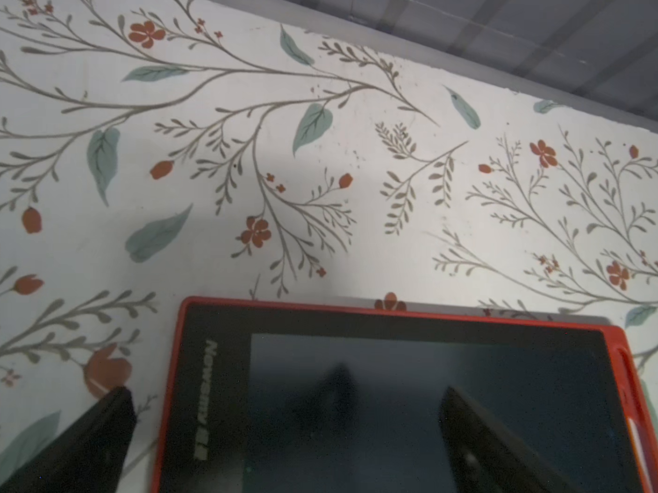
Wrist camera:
**How big is the gap between the gripper tips and the tablet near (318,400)? No need to be exact. Answer in a sentence.**
Measured at the fingertips, my distance to the tablet is 34 mm.

